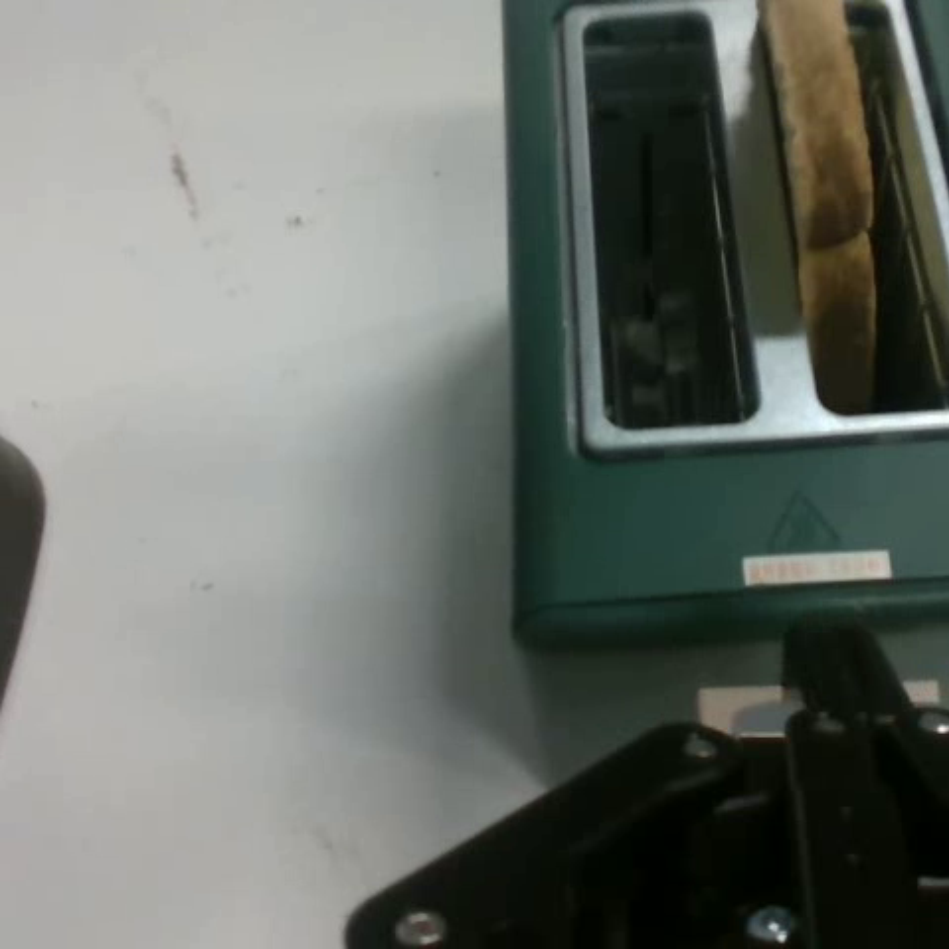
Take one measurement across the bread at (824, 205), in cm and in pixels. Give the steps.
True span ≈ 1.8 cm
Opposite edges: (791, 210), (873, 198)
Apparent span = √((873 - 791)² + (210 - 198)²) = 83 px
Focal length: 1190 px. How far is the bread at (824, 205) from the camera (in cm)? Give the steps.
Depth = focal length · true span / apparent span = 1190 · 1.8 / 83 = 25.8 cm
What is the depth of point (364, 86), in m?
0.544
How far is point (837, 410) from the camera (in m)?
0.309
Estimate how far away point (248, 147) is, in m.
0.528
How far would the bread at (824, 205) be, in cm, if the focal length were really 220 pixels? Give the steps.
Depth = focal length · true span / apparent span = 220 · 1.8 / 83 = 4.8 cm
